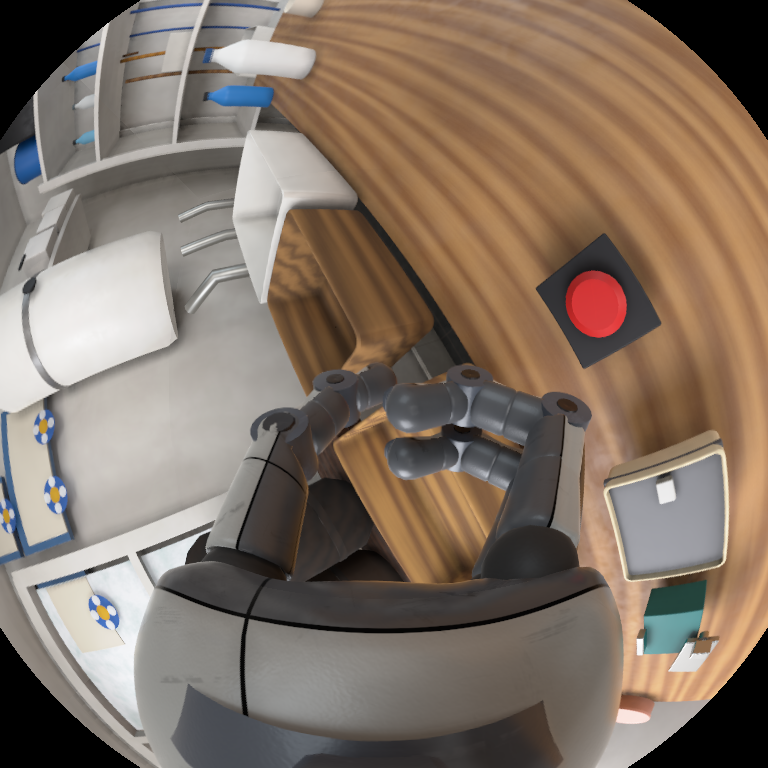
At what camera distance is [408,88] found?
0.832 ft

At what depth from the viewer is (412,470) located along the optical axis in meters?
0.091

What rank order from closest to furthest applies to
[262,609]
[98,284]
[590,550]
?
[262,609], [590,550], [98,284]

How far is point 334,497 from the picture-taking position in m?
0.555

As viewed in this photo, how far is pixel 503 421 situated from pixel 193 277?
150.2 centimetres

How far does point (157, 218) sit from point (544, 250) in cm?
198.4

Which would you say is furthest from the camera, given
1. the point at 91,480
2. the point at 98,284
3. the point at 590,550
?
the point at 91,480

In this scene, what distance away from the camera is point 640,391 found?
0.201 m

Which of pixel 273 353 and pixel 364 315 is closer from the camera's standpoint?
pixel 364 315

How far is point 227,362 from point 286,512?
1154mm

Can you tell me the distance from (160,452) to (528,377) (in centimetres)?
113.3

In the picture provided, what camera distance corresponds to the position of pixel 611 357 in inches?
8.72

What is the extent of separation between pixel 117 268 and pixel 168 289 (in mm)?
299

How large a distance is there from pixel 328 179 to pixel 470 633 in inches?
22.78

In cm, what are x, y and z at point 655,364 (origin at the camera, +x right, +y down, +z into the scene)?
(27.7, -2.0, 18.1)

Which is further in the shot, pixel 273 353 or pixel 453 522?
pixel 273 353

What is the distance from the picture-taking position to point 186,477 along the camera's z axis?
2.542 ft

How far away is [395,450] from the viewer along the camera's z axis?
0.095 metres

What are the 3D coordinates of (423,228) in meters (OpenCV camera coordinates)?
(0.059, -0.231, 0.360)

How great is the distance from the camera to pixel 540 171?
0.667ft

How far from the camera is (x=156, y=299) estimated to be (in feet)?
2.103

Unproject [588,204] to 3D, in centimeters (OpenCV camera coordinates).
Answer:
(21.0, -18.4, 18.2)

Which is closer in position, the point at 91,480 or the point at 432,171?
the point at 432,171
